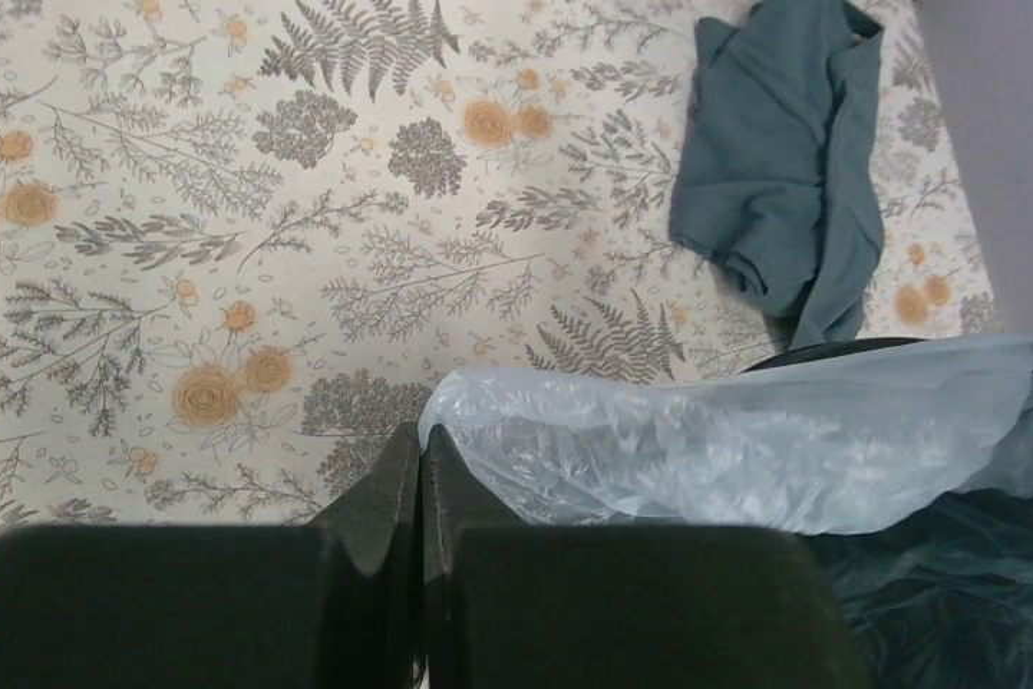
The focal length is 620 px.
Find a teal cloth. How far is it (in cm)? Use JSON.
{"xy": [784, 172], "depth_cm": 49.6}
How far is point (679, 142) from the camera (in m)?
0.522
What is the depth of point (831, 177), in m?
0.489
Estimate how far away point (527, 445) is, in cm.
16.5
